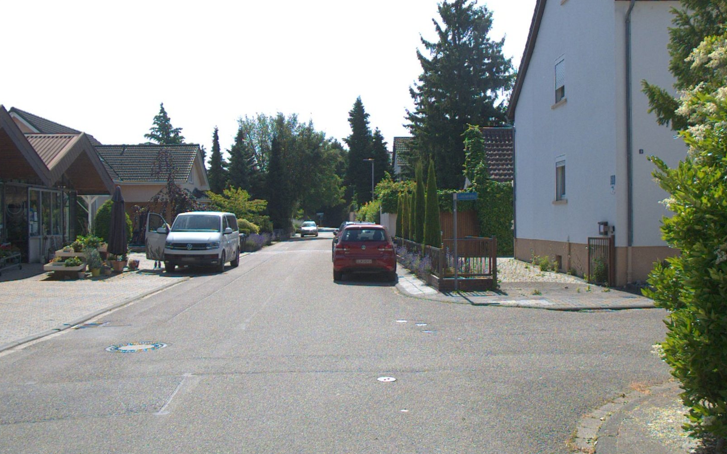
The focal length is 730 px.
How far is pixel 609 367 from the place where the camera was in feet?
25.6

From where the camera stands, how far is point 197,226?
2556 centimetres

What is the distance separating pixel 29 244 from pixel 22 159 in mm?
3950

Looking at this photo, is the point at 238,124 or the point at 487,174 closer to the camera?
the point at 487,174

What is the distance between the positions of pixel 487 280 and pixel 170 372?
1023cm

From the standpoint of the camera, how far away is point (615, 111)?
16786 millimetres

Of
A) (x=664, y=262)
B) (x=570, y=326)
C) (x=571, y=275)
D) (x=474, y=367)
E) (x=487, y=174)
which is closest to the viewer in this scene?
(x=664, y=262)

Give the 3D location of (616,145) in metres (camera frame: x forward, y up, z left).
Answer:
(16.82, 1.80, -5.83)

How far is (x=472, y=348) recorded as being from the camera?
8902mm

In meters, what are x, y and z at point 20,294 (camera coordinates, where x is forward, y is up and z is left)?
(17.09, -1.51, 8.07)

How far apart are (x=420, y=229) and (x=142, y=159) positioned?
31685 mm

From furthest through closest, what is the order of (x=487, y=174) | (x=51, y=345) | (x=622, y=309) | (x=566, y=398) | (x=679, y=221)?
(x=487, y=174), (x=622, y=309), (x=51, y=345), (x=566, y=398), (x=679, y=221)

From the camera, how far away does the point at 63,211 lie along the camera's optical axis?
92.9 ft

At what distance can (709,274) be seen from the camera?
4574 mm

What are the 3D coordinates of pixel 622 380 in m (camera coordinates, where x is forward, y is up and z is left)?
(7.18, -1.44, -2.56)

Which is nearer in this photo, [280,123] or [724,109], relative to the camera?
[724,109]

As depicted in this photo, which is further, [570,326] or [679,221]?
[570,326]

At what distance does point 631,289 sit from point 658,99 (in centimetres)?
948

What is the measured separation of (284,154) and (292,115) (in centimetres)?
365

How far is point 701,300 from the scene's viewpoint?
4.60 metres

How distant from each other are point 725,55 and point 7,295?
1640 centimetres

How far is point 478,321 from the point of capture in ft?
37.6

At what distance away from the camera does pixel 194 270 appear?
24897 millimetres
